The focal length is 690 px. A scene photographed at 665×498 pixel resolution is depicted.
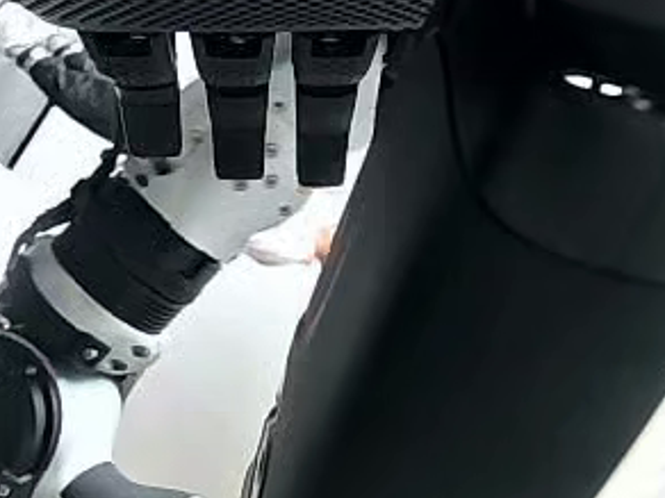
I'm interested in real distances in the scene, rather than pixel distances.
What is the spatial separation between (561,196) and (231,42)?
9.3 centimetres

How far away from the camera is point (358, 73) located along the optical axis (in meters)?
0.143

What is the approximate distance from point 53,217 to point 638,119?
0.290 metres

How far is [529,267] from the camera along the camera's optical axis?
63 millimetres

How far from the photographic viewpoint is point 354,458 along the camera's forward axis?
78mm

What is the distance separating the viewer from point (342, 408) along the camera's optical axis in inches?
2.97

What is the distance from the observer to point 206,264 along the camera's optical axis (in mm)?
294

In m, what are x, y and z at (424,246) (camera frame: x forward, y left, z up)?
(0.065, -0.008, 0.000)

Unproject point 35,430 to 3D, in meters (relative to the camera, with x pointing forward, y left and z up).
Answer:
(0.288, 0.123, -0.075)

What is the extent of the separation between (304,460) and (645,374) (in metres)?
0.037

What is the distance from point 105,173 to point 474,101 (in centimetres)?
25.8

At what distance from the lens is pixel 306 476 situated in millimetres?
82

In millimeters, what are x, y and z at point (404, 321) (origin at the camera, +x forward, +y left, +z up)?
(68, -7, -7)

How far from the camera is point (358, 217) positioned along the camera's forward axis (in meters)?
0.071

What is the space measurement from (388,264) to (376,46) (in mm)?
77

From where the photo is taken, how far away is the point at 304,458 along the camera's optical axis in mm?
82

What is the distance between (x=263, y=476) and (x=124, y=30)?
2.79 inches

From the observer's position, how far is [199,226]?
27.8 cm
